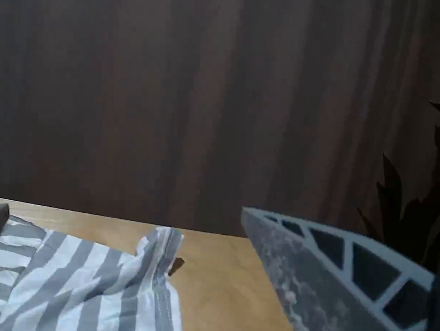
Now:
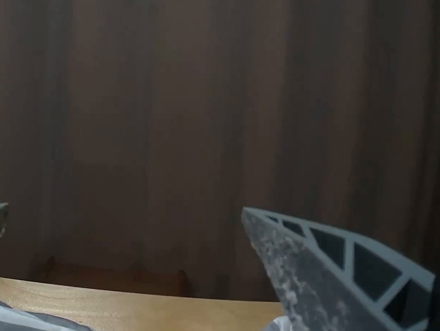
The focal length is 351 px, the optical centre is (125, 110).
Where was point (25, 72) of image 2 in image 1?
out of view
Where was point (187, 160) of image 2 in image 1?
[137, 127]
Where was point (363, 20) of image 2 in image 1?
[303, 22]
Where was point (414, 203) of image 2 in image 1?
[330, 186]
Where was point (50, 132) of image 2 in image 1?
[17, 91]
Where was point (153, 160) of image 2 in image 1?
[107, 124]
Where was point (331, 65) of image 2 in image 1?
[269, 58]
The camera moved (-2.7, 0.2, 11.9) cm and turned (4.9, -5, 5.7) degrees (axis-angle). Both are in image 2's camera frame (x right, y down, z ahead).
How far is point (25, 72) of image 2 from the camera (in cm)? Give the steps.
Match in image 1: out of view, so can't triangulate
Depth ≈ 88.9 cm
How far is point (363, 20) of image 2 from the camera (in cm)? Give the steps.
Match in image 1: (303, 22)
Lens distortion: too large to triangulate
Depth ≈ 79.5 cm
